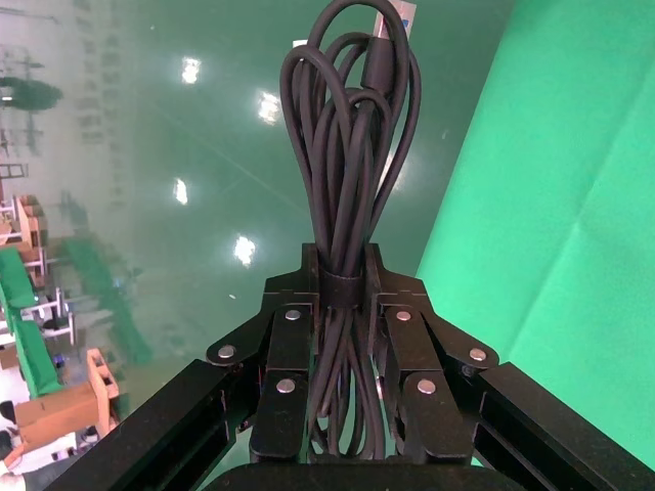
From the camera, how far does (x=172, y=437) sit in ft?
0.271

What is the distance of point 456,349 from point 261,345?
1.91 inches

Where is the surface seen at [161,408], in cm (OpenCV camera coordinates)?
(-3.3, 3.3, 8.7)

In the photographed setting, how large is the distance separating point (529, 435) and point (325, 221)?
3.46 inches

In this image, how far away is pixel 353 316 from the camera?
0.518ft

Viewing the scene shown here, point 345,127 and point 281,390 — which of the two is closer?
point 281,390

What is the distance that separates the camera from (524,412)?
0.090 meters

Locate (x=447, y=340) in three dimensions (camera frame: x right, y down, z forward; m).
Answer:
(0.031, 0.024, 0.114)

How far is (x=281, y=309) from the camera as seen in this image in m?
0.124

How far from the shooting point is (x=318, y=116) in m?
0.147

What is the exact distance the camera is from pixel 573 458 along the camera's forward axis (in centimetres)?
8.0

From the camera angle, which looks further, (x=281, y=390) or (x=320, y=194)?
(x=320, y=194)

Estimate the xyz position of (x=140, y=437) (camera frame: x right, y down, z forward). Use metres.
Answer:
(-0.034, 0.035, 0.080)

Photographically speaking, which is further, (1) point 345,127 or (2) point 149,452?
(1) point 345,127

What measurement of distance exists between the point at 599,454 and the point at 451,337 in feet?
0.137

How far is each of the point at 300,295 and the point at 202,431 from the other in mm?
53

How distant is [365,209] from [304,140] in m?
0.032

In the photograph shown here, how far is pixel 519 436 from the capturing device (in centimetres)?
9.2

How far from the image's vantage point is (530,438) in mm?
89

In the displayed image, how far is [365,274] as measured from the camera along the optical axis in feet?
0.504

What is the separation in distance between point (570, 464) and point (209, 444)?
0.071 metres
